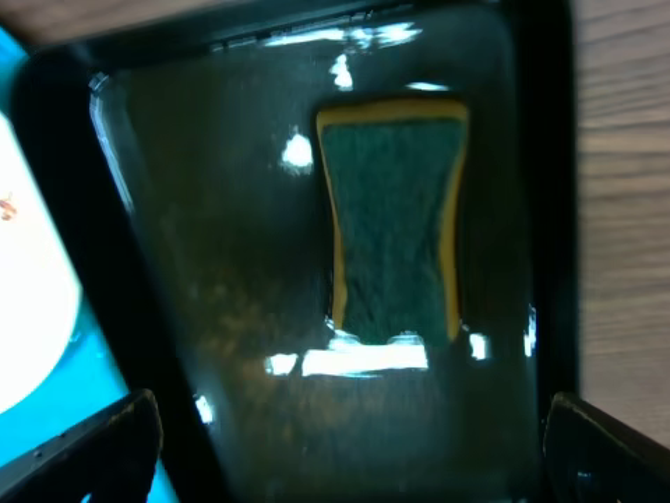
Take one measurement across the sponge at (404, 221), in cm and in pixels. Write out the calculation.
Real span ≈ 4.6 cm
Edges: (334, 221), (455, 221)
Apparent span = 455 - 334 = 121 px
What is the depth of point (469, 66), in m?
0.169
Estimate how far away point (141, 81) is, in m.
0.183
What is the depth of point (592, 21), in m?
0.164
